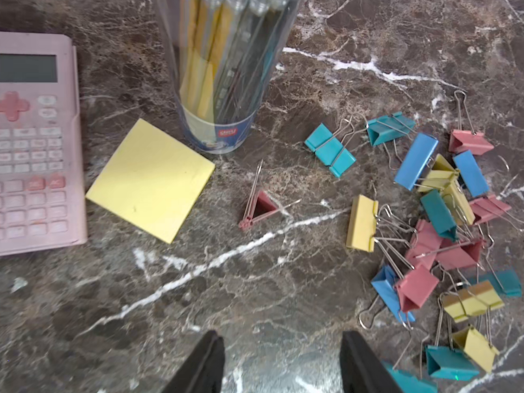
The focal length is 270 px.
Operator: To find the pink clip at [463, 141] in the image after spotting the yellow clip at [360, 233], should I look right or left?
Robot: right
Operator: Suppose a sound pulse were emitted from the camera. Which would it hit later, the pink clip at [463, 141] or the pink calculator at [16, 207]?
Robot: the pink clip
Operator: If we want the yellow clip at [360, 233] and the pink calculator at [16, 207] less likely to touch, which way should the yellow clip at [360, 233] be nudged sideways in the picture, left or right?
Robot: right
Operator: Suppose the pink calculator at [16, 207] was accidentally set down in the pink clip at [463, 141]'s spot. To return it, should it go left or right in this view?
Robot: left
